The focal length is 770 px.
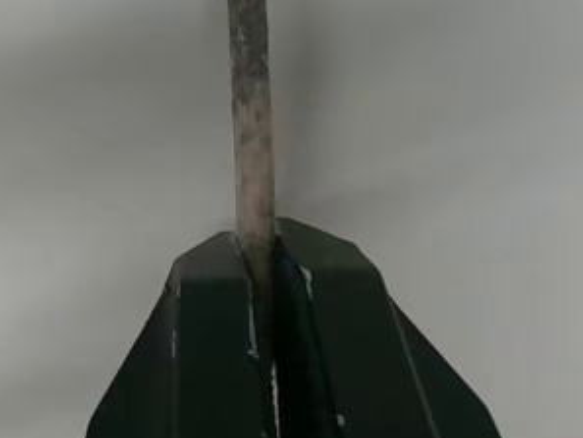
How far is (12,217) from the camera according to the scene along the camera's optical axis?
0.099m

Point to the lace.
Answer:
(250, 65)

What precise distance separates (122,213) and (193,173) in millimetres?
11

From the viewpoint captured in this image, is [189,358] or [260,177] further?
[260,177]

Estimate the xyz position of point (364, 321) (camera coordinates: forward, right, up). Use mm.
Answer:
(73, 6, -9)

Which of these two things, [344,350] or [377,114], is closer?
[344,350]

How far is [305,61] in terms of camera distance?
10.0cm

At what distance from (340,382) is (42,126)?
0.053 metres

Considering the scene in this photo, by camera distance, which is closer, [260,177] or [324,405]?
[324,405]

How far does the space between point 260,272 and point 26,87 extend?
0.038 metres

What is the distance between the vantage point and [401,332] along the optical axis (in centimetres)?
7.3

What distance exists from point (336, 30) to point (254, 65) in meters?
0.012

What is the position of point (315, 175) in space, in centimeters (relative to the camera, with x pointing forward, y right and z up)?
(10.3, 0.3, 0.6)

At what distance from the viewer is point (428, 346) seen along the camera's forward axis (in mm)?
74

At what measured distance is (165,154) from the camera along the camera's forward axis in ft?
0.328

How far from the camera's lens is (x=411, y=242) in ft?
0.359

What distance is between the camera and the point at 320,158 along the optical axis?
0.337 ft

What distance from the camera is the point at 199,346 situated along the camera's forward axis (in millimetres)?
69
